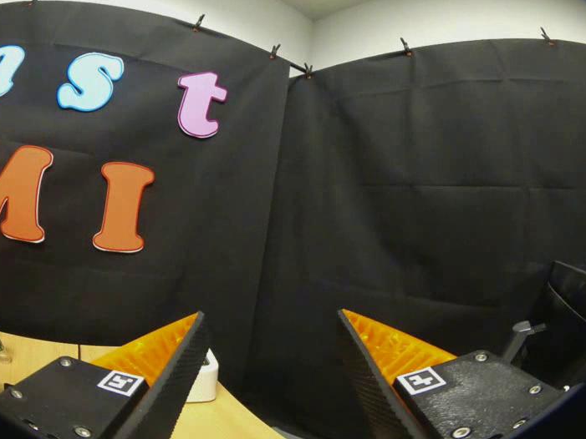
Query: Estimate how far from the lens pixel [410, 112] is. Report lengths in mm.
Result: 711
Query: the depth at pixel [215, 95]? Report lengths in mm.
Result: 816
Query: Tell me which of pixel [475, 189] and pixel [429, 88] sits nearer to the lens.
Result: pixel [475, 189]
